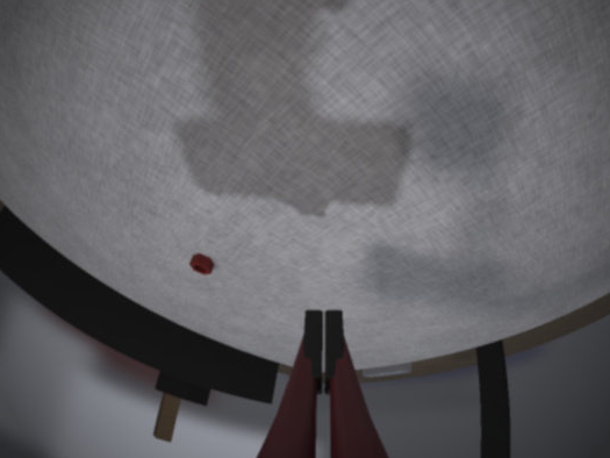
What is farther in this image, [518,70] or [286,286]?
[286,286]

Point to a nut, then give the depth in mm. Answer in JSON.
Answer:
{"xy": [203, 262], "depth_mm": 225}

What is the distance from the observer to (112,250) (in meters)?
0.272

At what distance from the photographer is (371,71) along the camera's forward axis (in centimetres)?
9.3

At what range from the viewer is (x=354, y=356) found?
1.426ft

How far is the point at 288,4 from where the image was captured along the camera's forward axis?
76 millimetres

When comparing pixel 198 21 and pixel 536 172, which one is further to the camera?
pixel 536 172

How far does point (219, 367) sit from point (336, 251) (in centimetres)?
64.7

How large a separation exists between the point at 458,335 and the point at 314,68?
373mm

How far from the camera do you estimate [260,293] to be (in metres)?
0.271

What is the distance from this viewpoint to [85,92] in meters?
0.112

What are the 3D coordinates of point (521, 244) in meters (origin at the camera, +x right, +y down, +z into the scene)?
(0.163, 0.015, 0.156)

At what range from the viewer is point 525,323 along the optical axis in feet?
0.912

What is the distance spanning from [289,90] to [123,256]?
290 mm

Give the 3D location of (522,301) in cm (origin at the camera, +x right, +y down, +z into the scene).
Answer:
(24.4, 8.8, 22.6)

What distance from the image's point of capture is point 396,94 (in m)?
0.099

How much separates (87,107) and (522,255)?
335mm
